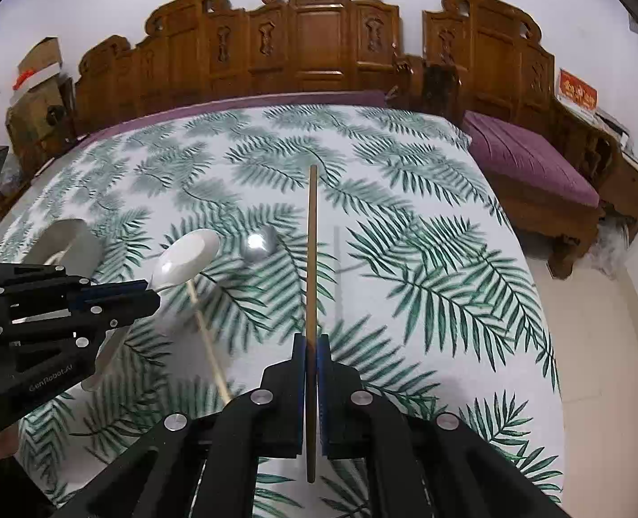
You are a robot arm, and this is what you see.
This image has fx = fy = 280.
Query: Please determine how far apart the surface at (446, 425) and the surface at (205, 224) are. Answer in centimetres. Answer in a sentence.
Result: Measured point to point, the surface at (446, 425) and the surface at (205, 224) are 30.3cm apart.
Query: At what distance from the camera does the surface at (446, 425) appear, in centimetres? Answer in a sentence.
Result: The camera is separated from the surface at (446, 425) by 5.9cm.
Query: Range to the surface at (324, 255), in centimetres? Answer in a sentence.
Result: The surface at (324, 255) sits 25.9cm from the camera.
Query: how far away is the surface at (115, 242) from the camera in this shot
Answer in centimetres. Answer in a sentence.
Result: From where the picture was taken, the surface at (115, 242) is about 29.0cm away.
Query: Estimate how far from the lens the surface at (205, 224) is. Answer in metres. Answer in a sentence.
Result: The distance between the lens and the surface at (205, 224) is 0.298m.
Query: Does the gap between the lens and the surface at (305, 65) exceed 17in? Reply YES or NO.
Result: YES
